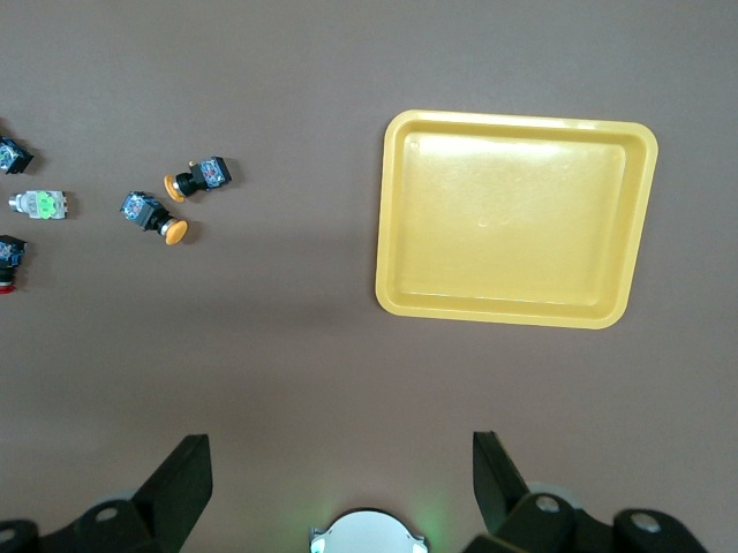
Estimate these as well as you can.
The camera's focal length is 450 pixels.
Q: Estimate how far from the lens the yellow tray at x=516, y=219 is. Answer in mm.
A: About 592 millimeters
Q: Report the depth value at pixel x=311, y=461. Answer in mm.
A: About 695 millimeters
Q: the depth at pixel x=77, y=234, in mm?
A: About 627 millimeters
Q: Which of pixel x=140, y=461 and pixel x=87, y=199 is at the greater distance from the camera?
A: Pixel x=140, y=461
Q: Does pixel x=617, y=508 appear closer to the camera than pixel x=415, y=55 in this picture? Yes or no?
A: No
Q: What's the depth to pixel x=486, y=115, in mm?
A: About 550 millimeters
Q: what is distance between the yellow tray at x=516, y=219 and pixel x=617, y=508
Answer in mm.
A: About 486 millimeters
